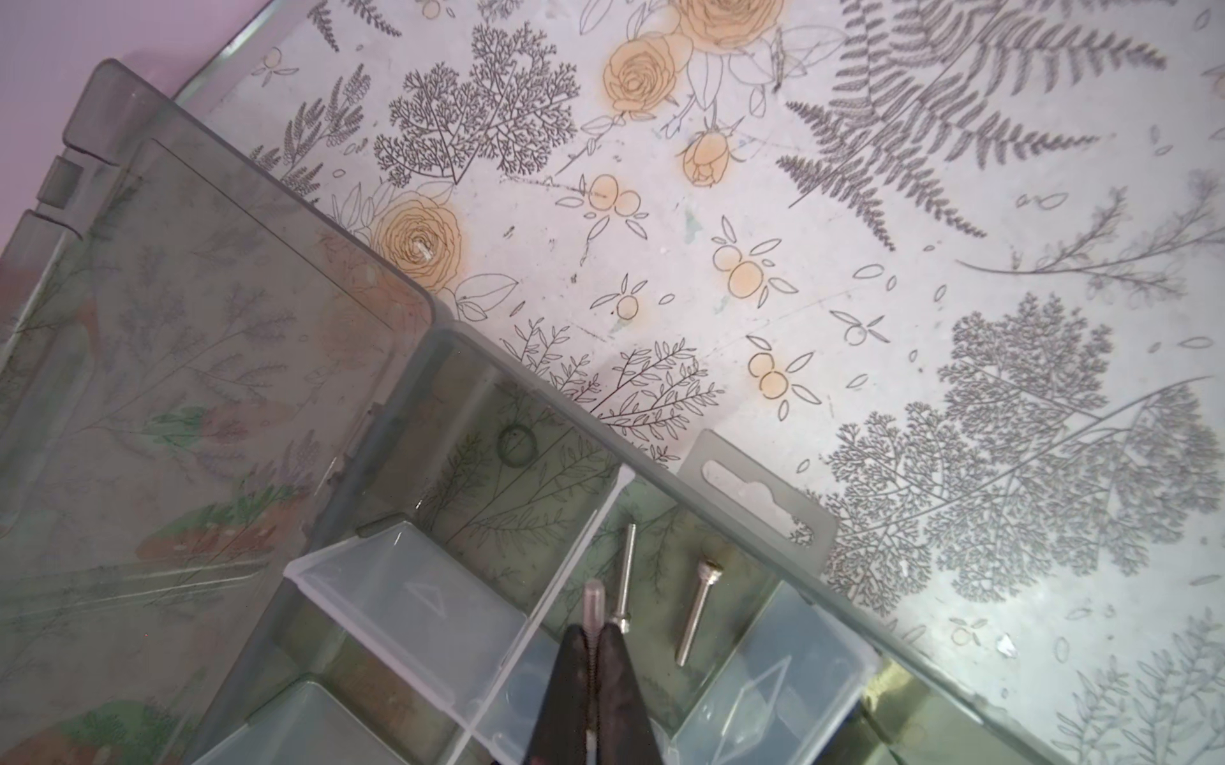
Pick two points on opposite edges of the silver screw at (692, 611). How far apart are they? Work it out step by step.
True size ~ 3.3 cm
Edges: (675, 654), (712, 562)
Size in the image = sqrt((712 - 675)**2 + (654 - 562)**2) = 99 px
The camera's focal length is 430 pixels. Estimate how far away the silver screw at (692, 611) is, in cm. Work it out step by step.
Depth = focal length * true size / size in the image = 430 * 3.3 / 99 = 14.3 cm
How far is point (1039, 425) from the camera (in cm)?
13.7
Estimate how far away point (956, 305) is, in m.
0.14
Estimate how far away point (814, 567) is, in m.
0.15
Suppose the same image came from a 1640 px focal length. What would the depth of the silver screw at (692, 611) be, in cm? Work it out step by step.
Depth = focal length * true size / size in the image = 1640 * 3.3 / 99 = 54.7 cm
